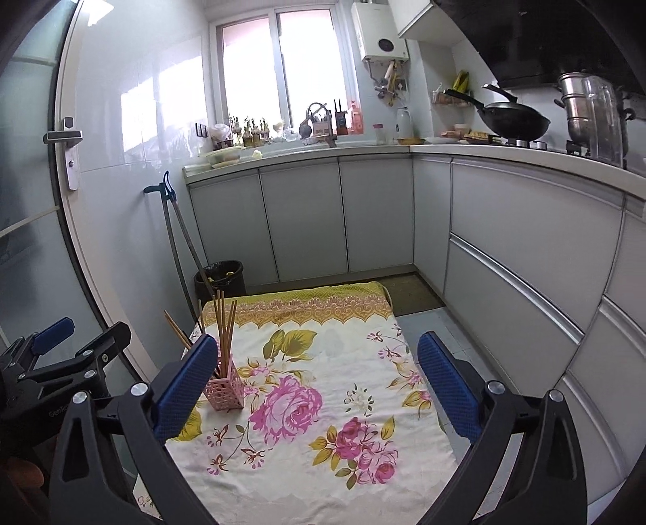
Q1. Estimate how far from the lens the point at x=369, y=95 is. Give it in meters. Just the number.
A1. 1.48

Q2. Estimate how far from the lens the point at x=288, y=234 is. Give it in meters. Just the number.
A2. 1.32

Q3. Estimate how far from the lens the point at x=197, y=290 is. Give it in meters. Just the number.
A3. 1.13

